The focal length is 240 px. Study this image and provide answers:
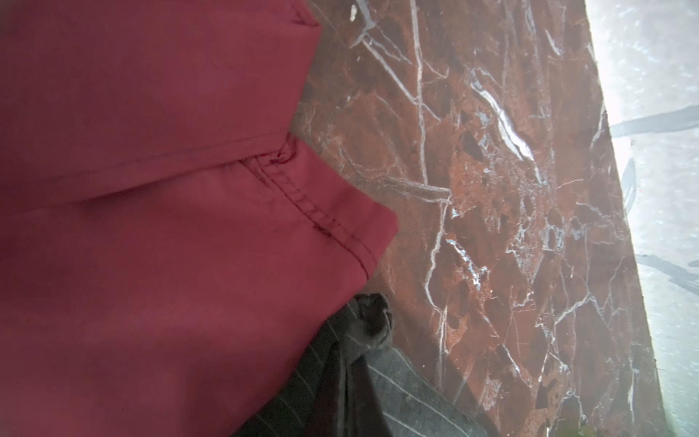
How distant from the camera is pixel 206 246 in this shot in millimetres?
81

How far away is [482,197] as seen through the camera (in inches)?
7.81

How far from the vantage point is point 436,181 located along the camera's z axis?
0.175 meters

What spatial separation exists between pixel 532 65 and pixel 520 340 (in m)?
0.238

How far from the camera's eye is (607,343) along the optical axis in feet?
1.065

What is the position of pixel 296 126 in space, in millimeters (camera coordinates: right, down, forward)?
(-27, -45, 128)

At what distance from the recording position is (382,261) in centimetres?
15.6

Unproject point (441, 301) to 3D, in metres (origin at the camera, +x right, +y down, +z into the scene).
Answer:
(0.068, 0.058, 0.181)

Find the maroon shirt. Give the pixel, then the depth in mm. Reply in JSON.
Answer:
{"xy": [151, 189], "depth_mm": 76}

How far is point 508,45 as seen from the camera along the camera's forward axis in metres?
0.207

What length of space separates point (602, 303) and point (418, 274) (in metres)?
0.317

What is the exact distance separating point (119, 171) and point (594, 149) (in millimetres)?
418

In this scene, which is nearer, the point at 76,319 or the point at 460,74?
the point at 76,319

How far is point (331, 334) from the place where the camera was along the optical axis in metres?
0.096

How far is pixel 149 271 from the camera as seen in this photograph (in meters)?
0.073

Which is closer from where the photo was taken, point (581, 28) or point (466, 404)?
point (466, 404)

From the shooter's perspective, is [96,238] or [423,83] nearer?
[96,238]

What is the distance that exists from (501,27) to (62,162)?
276 millimetres
